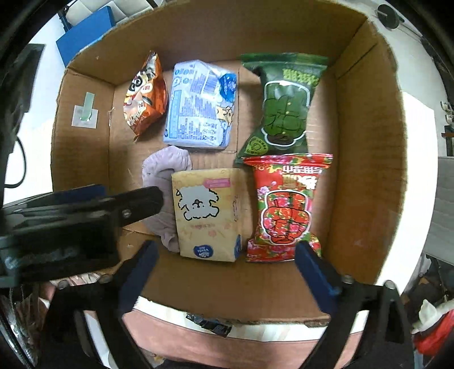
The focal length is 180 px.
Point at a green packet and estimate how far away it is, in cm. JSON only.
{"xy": [289, 76], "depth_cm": 10.9}
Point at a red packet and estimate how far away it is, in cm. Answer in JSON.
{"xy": [283, 174], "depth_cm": 14.5}
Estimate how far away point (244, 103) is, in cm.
16.2
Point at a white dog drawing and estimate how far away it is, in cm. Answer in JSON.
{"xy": [197, 199], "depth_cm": 15.3}
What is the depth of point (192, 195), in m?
0.154
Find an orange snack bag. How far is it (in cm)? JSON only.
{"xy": [145, 100], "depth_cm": 13.8}
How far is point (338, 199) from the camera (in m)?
0.165
